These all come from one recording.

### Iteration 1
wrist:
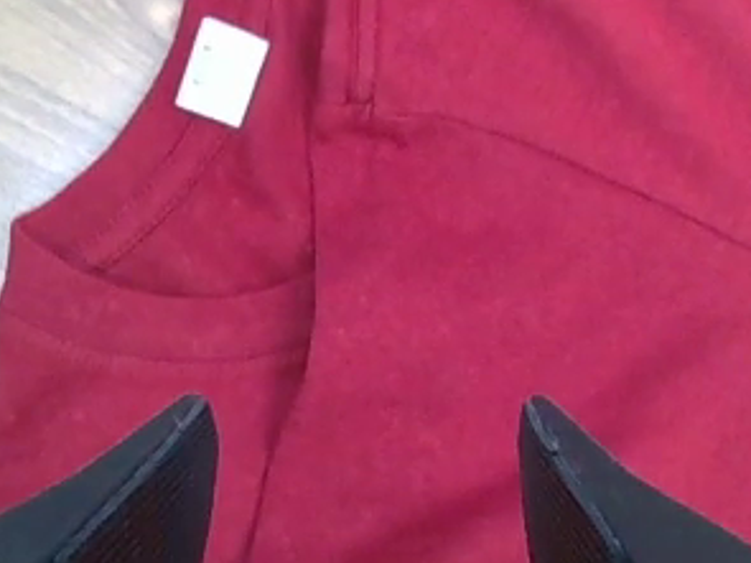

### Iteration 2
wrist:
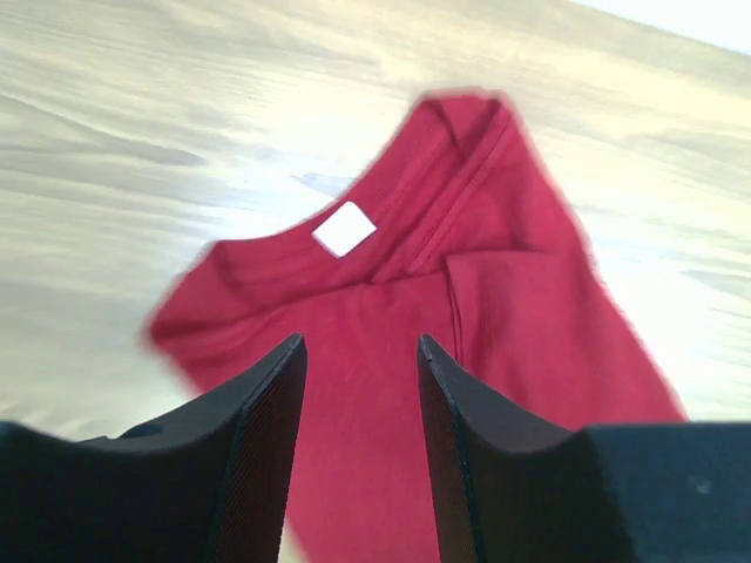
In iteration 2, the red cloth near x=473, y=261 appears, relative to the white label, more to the right.
